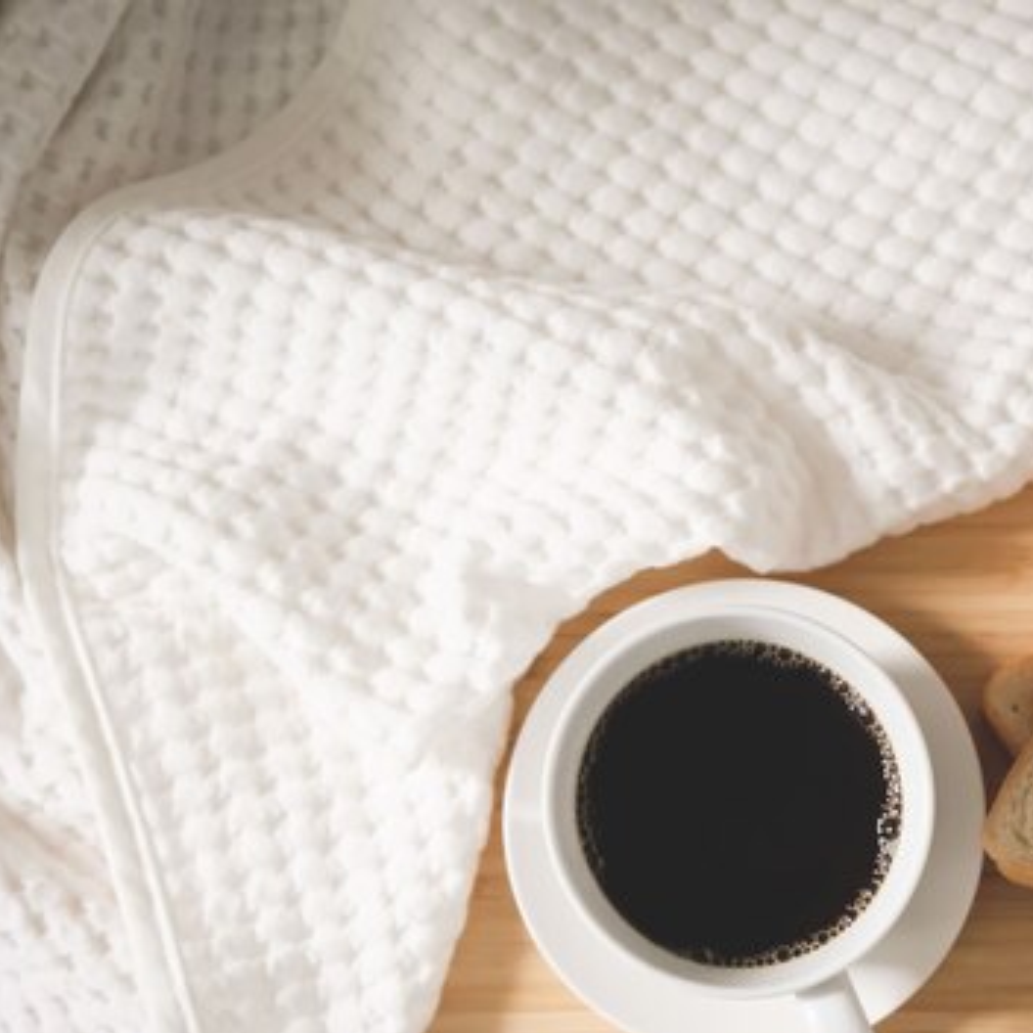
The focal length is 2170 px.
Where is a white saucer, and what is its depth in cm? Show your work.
Position in the image: (691, 1008)
Edge pixels: (538, 943), (972, 743)
Size in the image = √((972 - 538)² + (943 - 743)²) = 478 px
True size ≈ 13.5 cm
Distance = focal length × true size / size in the image = 2170 × 13.5 / 478 = 61.3 cm
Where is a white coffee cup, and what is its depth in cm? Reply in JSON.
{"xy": [846, 946], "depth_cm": 55.7}
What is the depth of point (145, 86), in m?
0.65
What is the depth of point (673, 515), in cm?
61.3
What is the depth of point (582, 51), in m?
0.65
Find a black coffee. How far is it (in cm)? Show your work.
Position in the image: (738, 802)
Edge pixels: (673, 655), (802, 952)
Size in the image = √((802 - 673)² + (952 - 655)²) = 324 px
True size ≈ 8.9 cm
Distance = focal length × true size / size in the image = 2170 × 8.9 / 324 = 59.6 cm
